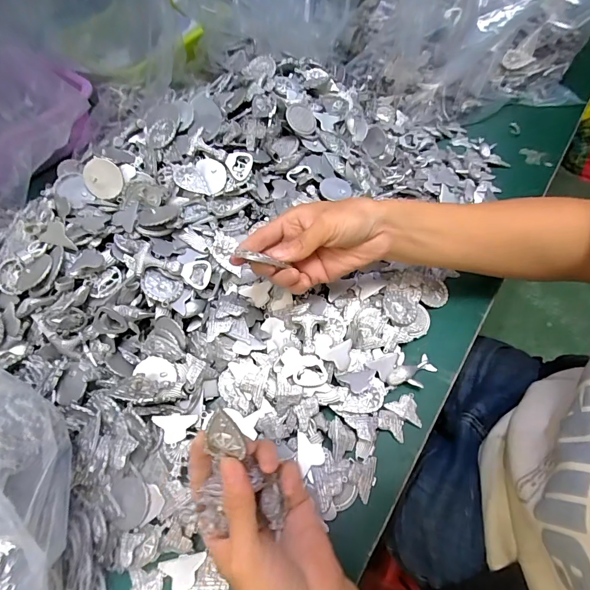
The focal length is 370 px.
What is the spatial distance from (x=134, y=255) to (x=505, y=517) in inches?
16.93

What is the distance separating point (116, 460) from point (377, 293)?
10.95 inches

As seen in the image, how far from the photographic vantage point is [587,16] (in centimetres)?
51.2

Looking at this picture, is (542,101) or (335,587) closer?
(335,587)

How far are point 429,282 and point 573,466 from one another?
0.728 feet

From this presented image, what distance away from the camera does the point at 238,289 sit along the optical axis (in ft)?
1.230

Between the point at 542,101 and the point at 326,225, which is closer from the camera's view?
the point at 326,225

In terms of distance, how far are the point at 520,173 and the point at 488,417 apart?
33.2cm

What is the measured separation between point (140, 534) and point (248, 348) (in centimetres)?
16.6

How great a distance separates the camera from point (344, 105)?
0.484 m

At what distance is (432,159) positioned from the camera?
509mm

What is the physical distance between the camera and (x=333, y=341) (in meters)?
0.355

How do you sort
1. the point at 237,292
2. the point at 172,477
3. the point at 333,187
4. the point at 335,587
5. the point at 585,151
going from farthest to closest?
1. the point at 585,151
2. the point at 333,187
3. the point at 237,292
4. the point at 172,477
5. the point at 335,587

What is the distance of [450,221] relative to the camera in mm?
326

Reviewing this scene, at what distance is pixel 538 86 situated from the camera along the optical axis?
58.3cm

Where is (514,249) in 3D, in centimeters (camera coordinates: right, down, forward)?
(19.8, -4.1, 33.3)

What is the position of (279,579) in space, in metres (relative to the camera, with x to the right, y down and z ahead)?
(-0.009, 0.159, 0.204)

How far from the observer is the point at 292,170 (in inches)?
16.91

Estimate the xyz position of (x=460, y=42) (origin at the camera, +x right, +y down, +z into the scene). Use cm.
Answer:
(25.8, -39.4, 58.2)

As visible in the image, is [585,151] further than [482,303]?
Yes

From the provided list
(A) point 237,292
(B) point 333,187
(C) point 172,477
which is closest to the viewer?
(C) point 172,477

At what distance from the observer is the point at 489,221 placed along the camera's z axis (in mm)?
328

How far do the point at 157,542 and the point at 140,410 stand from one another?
100mm
